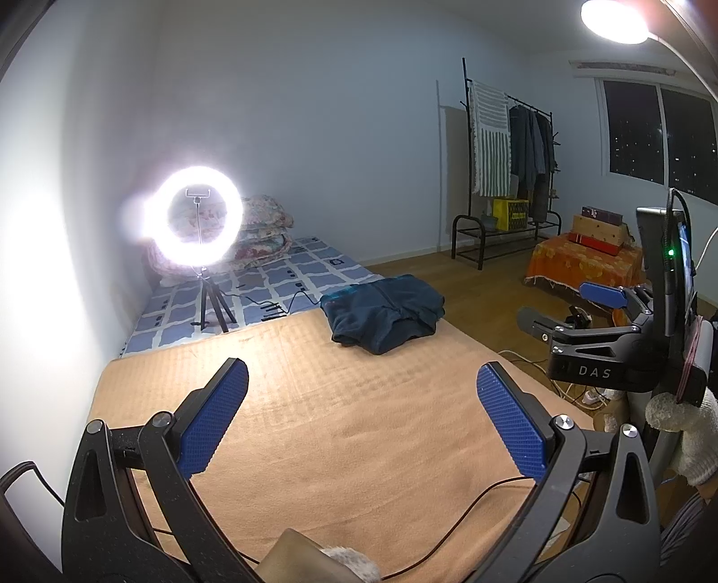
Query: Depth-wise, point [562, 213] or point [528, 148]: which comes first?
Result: point [528, 148]
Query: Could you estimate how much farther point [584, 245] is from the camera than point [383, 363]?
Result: 1.03 metres
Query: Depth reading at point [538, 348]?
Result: 1.07 metres
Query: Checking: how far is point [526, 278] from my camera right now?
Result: 1.83 metres
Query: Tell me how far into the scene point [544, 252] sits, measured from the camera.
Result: 1.67 metres
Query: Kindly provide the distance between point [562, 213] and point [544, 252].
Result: 1.87 metres
